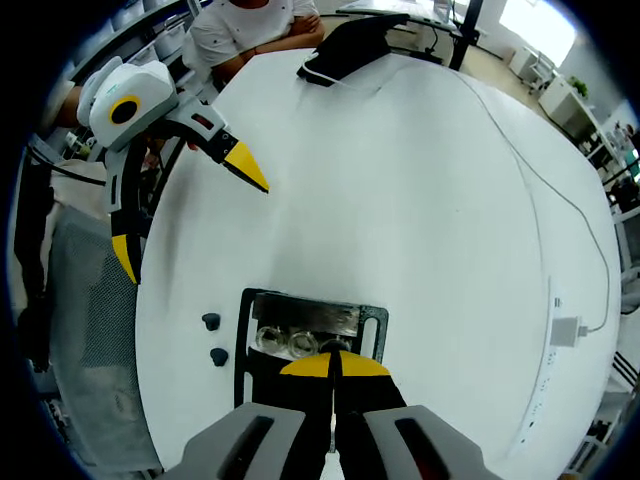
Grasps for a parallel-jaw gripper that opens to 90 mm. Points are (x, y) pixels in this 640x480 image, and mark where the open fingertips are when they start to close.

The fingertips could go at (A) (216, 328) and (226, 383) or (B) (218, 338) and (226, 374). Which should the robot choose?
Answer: B

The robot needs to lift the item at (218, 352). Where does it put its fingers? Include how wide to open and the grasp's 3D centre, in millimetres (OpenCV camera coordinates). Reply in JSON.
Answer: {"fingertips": [[212, 338], [229, 373]], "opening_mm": 41, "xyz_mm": [-112, 103, 176]}

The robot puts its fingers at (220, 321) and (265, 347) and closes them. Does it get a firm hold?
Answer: No

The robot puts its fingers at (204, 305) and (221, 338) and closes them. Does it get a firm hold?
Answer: Yes

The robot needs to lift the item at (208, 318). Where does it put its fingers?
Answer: [[210, 302], [217, 339]]

